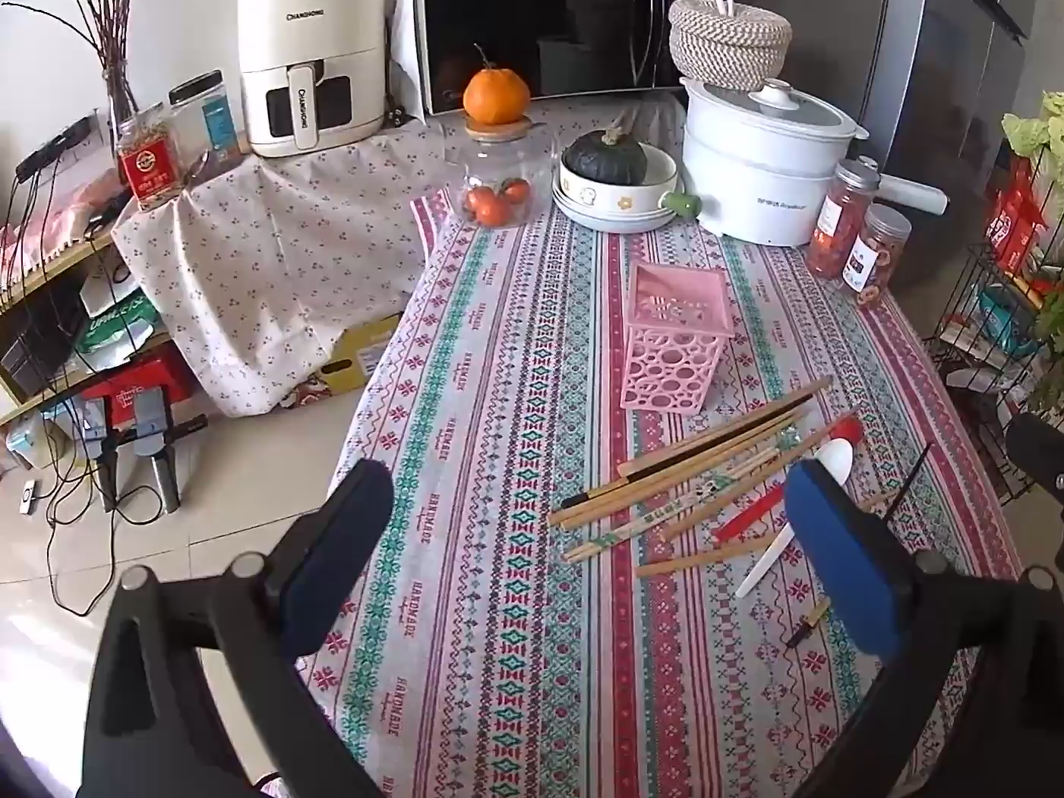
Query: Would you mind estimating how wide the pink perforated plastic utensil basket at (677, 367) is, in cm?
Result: 6.9 cm
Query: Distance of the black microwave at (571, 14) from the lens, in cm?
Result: 56.0 cm
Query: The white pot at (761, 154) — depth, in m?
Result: 0.474 m
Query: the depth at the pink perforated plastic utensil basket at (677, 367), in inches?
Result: 13.5 in
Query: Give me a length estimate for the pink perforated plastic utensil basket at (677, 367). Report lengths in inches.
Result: 4.6 in
